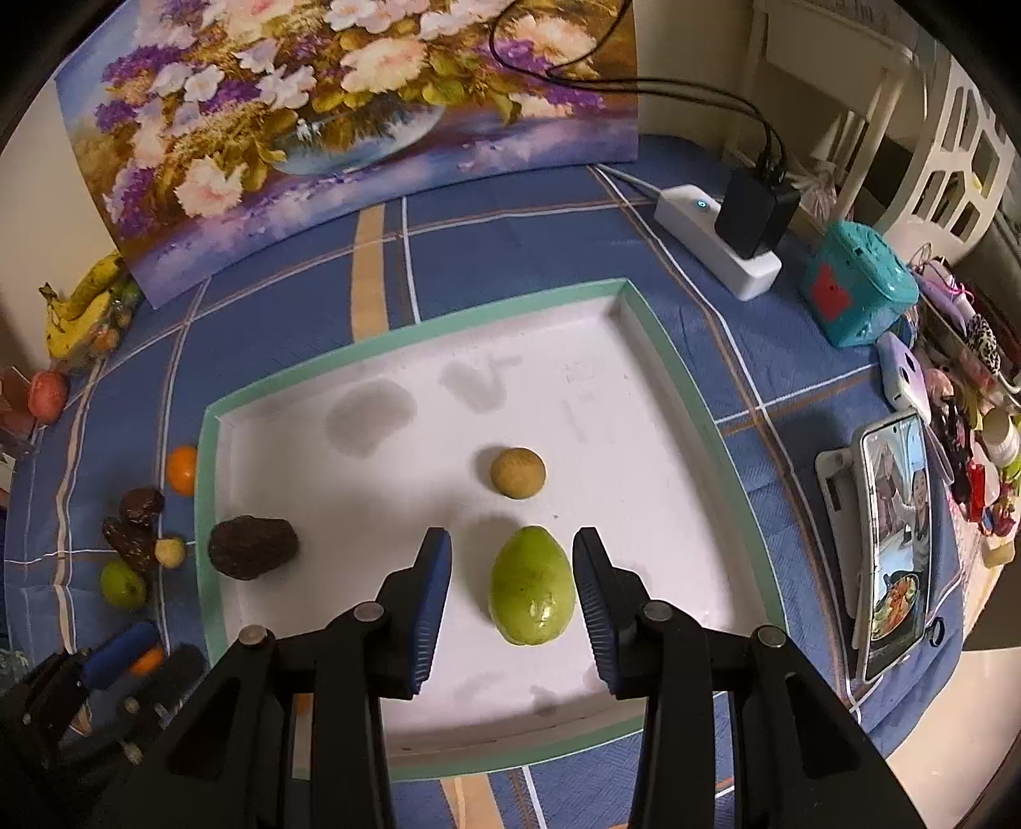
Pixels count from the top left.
If the only one of the power strip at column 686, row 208 and the dark fruit at column 246, row 548 left unmoved is the one nearest the lens, is the power strip left unmoved?
No
To focus on the power strip instead of the dark fruit at column 246, row 548, should a photographer set the lens farther or nearer?
Farther
Sorting the image centre and the power strip by x descending, which comes first, the centre or the object?
The object
If the photo were cut vertically halfway between the power strip and the small tan round fruit at column 515, row 473, would the small tan round fruit at column 515, row 473 be on the left or right piece?
Left
Counting pixel columns from the left edge, does the dark fruit at column 246, row 548 come before the middle column?
Yes
